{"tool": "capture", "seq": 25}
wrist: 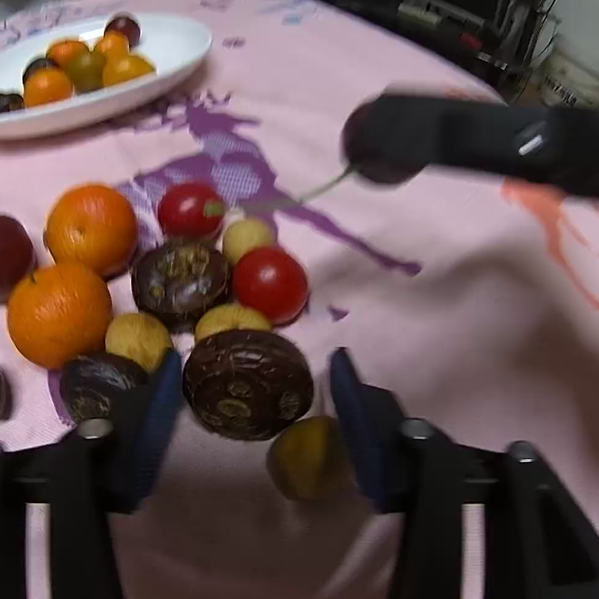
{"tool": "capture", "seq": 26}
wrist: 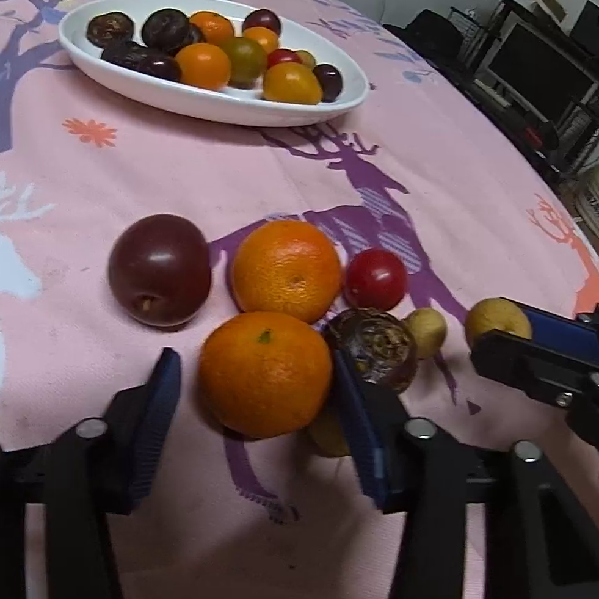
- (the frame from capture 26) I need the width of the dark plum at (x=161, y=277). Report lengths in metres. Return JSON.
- {"value_m": 0.036}
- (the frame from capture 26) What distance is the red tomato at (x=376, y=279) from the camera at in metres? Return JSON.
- {"value_m": 0.157}
